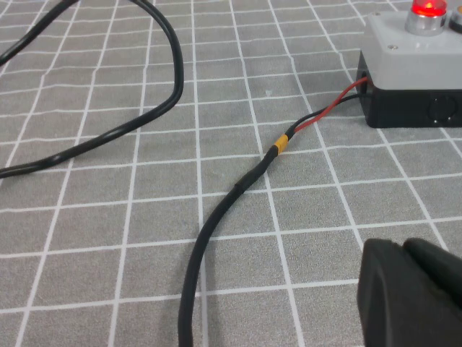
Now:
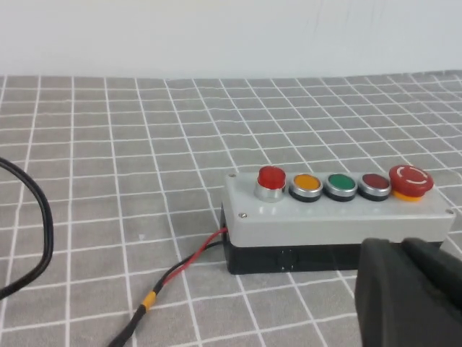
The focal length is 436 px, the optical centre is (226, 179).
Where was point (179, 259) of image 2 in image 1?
[310, 112]
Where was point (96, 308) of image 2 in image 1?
[226, 150]
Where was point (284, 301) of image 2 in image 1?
[437, 154]
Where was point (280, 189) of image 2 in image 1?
[440, 20]
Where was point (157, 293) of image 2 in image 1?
[288, 138]
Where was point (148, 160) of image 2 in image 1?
[271, 28]
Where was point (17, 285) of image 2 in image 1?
[151, 115]
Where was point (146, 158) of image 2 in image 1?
[269, 26]
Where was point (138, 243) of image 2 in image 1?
[265, 99]
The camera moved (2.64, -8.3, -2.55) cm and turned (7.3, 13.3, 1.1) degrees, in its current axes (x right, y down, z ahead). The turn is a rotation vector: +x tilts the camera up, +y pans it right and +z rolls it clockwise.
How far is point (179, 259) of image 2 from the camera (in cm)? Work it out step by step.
Match in image 1: (310, 112)
Lens distortion: small
With the camera's turn undone = (310, 112) rotated by (-7.3, -13.3, -1.1) degrees = (207, 168)
Parallax in y = 168 - 259 = -91 px
Pixels from centre = 168 - 179 = -11 px
Depth = (focal length * move down - pixels from centre * move ahead) / parallax = (436 * (-8.3) - (-11) * (-2.55)) / (-91) = (-3618.8 - 28.05) / (-91) = -3646.85 / (-91) = 40.1 cm
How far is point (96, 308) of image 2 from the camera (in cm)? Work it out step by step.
Match in image 1: (226, 150)
Lens distortion: small
With the camera's turn undone = (226, 150) rotated by (-7.3, -13.3, -1.1) degrees = (123, 207)
Parallax in y = 207 - 308 = -101 px
Pixels from centre = 207 - 179 = 28 px
Depth = (focal length * move down - pixels from centre * move ahead) / parallax = (436 * (-8.3) - 28 * (-2.55)) / (-101) = (-3618.8 - (-71.4)) / (-101) = -3547.4 / (-101) = 35.1 cm
